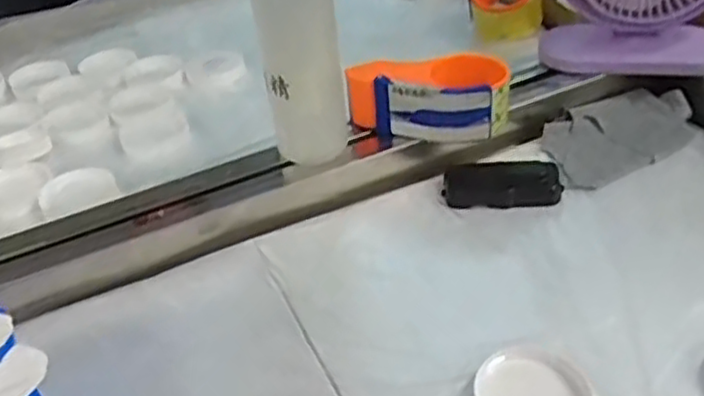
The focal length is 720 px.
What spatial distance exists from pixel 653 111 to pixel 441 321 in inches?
13.90

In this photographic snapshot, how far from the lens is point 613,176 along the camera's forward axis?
0.708 m

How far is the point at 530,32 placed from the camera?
0.912m

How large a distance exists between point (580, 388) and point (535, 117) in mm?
372

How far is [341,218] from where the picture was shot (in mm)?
679

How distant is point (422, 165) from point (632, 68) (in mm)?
268

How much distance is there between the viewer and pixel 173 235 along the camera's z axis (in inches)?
25.65

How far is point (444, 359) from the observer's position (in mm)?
540

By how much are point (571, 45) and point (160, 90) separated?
1.645 feet

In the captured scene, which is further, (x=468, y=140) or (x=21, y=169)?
(x=21, y=169)

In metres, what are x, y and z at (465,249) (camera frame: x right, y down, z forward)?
(0.098, 0.044, 0.626)

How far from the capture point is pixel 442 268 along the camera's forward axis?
0.613 metres

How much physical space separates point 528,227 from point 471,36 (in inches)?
16.92

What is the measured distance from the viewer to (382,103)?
27.70 inches

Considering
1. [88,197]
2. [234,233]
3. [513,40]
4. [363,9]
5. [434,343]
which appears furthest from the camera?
[363,9]

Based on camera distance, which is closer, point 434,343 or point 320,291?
point 434,343

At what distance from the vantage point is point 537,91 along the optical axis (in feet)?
2.551

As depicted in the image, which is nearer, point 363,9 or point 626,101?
point 626,101

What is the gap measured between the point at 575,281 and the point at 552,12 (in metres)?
0.477

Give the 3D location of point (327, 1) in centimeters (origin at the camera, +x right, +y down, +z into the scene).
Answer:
(-2.0, -16.4, 60.4)

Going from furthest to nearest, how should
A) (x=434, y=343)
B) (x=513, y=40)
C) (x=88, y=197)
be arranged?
(x=513, y=40) → (x=88, y=197) → (x=434, y=343)

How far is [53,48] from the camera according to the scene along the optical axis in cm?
106.6

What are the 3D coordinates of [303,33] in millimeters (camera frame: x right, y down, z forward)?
(-41, -138, 608)
